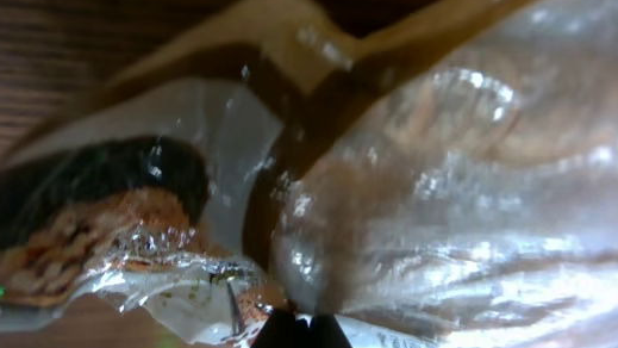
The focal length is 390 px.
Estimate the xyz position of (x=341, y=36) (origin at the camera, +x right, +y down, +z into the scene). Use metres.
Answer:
(0.005, -0.022, 0.064)

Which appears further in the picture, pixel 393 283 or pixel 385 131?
pixel 393 283

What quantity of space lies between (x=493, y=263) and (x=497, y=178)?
1.03 inches

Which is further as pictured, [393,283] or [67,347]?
[67,347]

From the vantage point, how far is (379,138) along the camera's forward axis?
7.3cm

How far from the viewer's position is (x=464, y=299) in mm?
97

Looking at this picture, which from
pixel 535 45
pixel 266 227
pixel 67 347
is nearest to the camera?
pixel 535 45

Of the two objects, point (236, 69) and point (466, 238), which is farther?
point (466, 238)

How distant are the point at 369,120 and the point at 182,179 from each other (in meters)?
0.04

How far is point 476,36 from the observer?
0.06 m

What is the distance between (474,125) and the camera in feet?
0.23

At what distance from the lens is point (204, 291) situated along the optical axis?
0.11 m

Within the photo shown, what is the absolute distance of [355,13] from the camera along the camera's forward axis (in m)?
0.06

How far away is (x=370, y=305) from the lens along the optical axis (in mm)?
95

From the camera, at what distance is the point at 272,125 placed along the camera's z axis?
0.07 metres

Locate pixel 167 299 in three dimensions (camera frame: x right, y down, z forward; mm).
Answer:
(-41, 37, 110)

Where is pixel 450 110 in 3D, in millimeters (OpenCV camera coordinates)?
(25, -11, 69)

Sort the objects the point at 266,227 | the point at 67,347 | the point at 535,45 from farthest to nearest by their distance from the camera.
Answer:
the point at 67,347 > the point at 266,227 > the point at 535,45

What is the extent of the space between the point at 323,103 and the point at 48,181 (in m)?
0.06

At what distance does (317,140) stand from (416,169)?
0.066 ft

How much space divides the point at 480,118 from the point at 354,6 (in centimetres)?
3.0

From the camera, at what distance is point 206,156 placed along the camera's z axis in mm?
78
